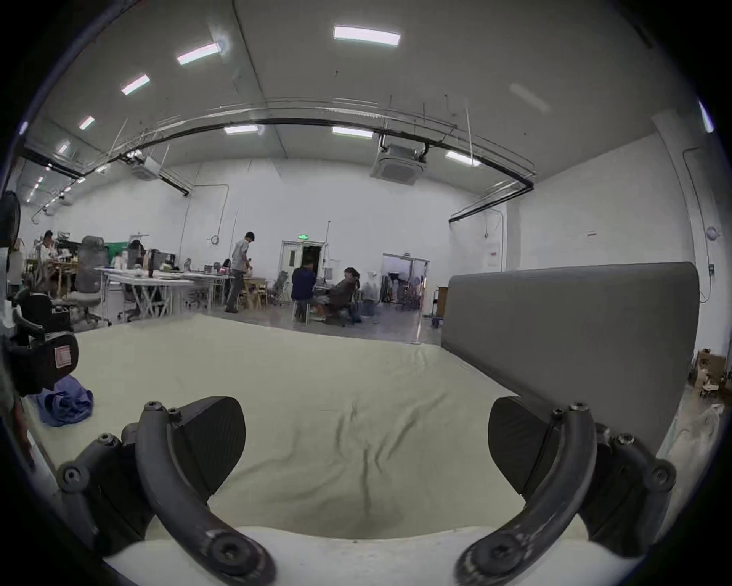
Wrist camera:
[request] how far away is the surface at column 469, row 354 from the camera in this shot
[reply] 108.8 centimeters or so.
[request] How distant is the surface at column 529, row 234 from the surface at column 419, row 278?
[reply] About 439.5 centimeters, straight-line.
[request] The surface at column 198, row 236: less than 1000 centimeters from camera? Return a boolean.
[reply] true
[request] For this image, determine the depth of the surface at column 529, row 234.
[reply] About 604.0 centimeters.
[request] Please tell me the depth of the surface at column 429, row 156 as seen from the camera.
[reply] 589.5 centimeters from the camera.
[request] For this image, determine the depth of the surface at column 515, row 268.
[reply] I'd say 651.0 centimeters.
